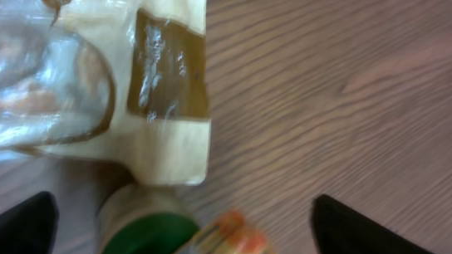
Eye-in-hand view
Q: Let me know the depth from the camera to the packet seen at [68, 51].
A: 17.1 cm
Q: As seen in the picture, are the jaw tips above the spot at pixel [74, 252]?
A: yes
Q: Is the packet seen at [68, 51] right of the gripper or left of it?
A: left
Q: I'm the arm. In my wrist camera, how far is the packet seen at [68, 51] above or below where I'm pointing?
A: up by 3.3 cm
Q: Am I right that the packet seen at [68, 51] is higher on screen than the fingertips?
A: yes
